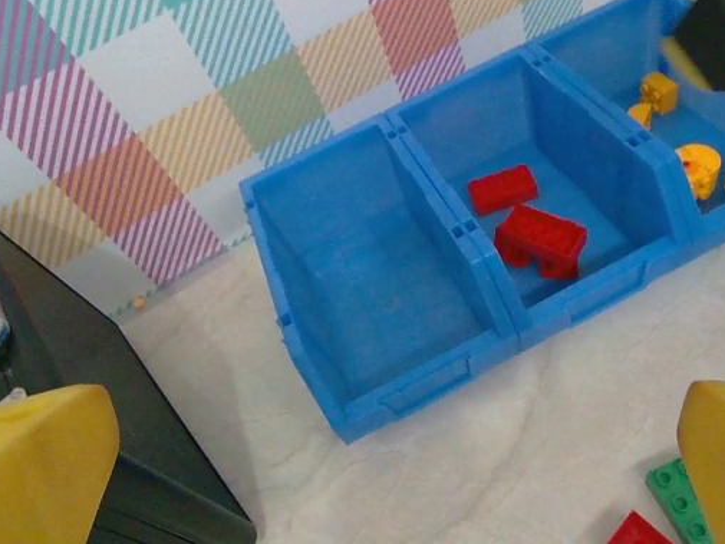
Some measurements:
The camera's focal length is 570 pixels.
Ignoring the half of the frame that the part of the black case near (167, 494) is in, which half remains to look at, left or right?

right

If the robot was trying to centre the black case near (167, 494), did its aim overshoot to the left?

no

